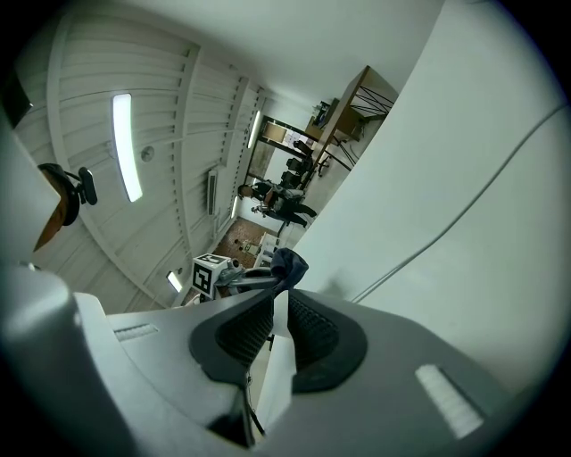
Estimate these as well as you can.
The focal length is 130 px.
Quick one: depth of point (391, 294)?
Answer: Around 11 centimeters
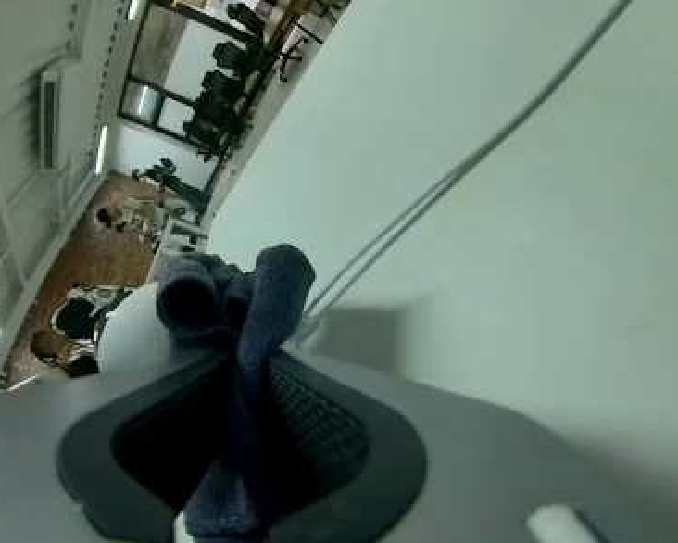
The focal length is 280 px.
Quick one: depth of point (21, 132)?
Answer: Around 158 centimeters
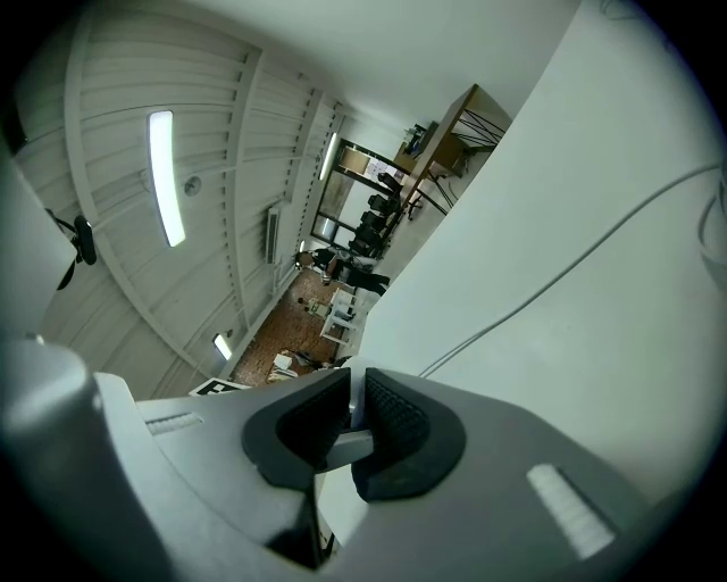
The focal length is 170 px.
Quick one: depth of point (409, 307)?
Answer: Around 36 centimeters
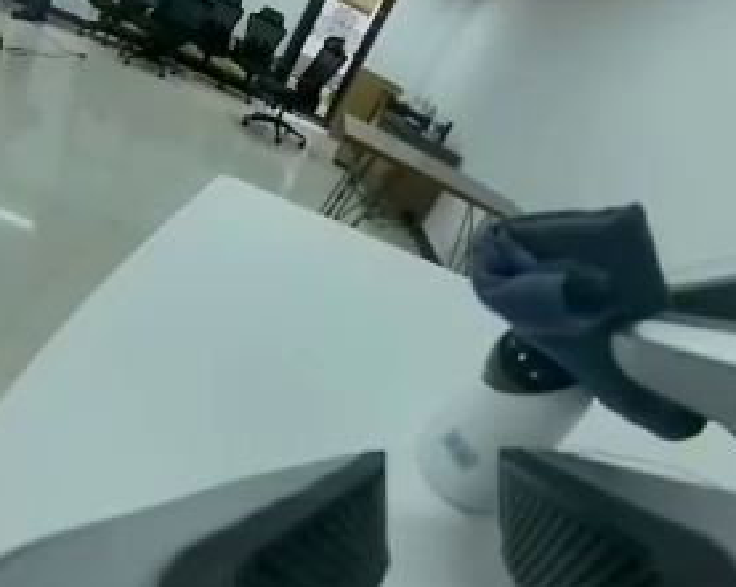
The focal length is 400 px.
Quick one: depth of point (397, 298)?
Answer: Around 42 centimeters
